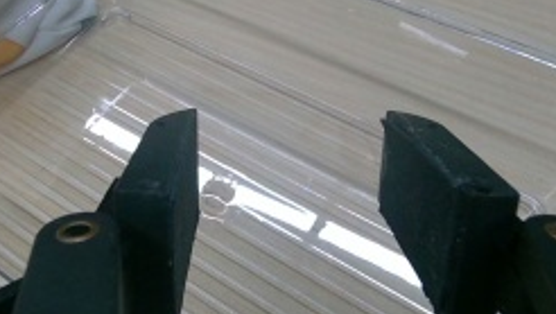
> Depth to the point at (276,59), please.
roughly 11 inches
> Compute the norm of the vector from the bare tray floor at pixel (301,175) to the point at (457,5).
roughly 6 inches
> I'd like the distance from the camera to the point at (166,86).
roughly 10 inches
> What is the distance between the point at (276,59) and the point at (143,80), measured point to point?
roughly 3 inches
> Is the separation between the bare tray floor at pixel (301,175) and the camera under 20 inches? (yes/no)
yes
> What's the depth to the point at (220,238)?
roughly 8 inches
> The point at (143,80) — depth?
roughly 10 inches
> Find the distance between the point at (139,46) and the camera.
roughly 11 inches
